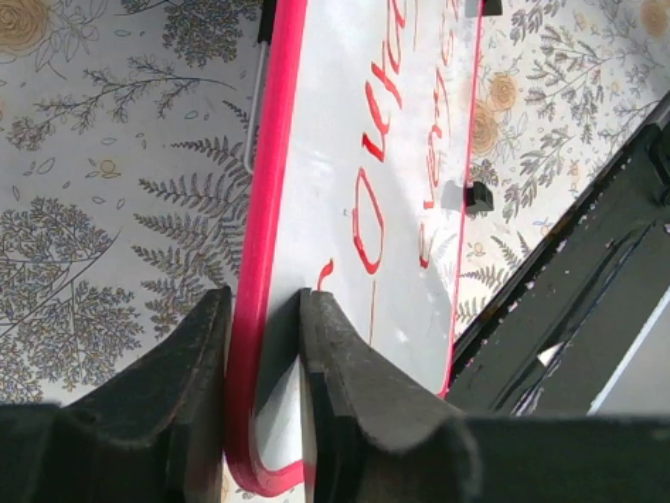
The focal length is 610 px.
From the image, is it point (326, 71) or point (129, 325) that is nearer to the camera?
point (326, 71)

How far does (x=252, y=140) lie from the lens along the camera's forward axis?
36.8 centimetres

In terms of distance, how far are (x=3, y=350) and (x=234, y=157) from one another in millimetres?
166

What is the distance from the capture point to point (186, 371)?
0.295 ft

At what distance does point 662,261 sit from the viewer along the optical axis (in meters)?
0.582

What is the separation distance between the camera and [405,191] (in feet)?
0.791

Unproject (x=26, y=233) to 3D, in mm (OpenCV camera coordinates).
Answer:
(-160, -9, 302)

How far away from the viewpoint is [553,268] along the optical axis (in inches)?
19.99

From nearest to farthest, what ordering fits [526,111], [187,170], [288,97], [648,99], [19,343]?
[288,97], [19,343], [187,170], [526,111], [648,99]

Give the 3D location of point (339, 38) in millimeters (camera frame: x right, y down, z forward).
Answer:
(1, -55, 157)

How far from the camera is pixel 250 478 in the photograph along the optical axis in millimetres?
123

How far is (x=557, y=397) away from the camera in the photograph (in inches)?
19.78

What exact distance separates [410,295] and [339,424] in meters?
0.194

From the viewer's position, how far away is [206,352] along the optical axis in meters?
0.099

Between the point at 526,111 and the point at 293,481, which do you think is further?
the point at 526,111

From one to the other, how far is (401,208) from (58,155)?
0.629 ft

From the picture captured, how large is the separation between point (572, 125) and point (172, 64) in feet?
1.136

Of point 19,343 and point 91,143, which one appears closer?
point 19,343

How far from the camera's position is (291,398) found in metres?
0.140

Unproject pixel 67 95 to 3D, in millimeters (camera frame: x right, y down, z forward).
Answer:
(-145, -84, 313)

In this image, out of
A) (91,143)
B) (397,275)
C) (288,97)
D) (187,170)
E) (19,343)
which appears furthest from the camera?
(187,170)

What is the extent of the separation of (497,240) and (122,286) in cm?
28.5

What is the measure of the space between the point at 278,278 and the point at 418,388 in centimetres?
5.0
